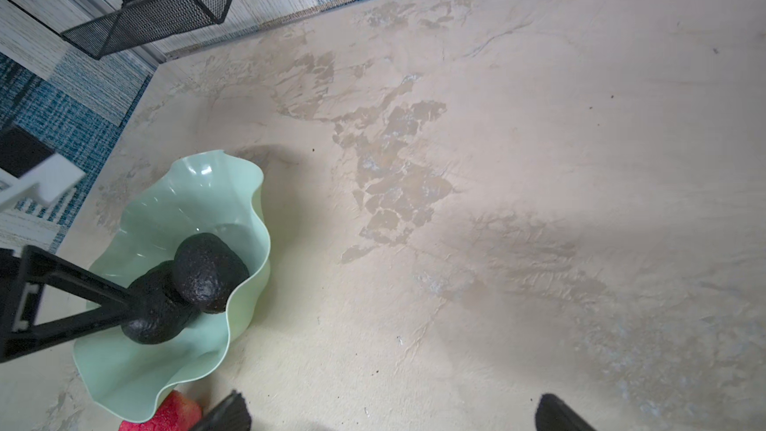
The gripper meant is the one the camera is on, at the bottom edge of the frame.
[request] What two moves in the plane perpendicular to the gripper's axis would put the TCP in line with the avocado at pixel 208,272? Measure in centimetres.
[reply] 15.9 cm left and 5.0 cm down
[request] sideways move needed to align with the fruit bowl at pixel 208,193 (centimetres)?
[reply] 19.6 cm left
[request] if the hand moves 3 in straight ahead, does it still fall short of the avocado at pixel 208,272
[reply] yes
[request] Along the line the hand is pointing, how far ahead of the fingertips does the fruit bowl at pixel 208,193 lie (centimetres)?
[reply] 25.2 cm
